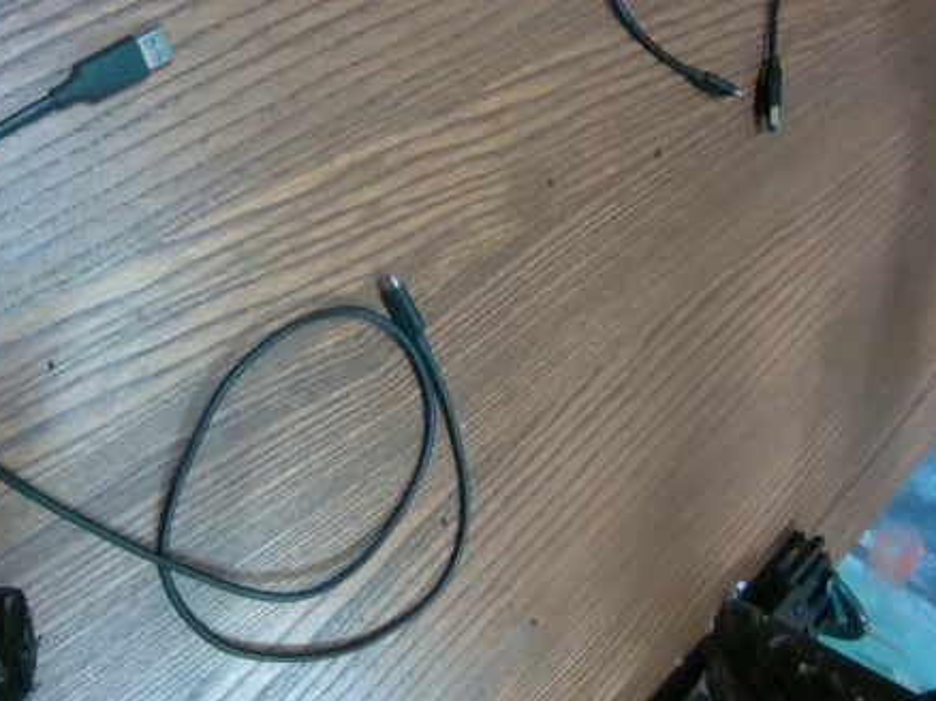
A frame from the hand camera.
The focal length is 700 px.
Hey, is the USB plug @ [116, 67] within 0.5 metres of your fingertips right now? Yes
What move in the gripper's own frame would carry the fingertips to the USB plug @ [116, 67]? 0.097 metres to the left, 0.066 metres up, 0.208 metres forward
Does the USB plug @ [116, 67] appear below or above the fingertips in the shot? Above
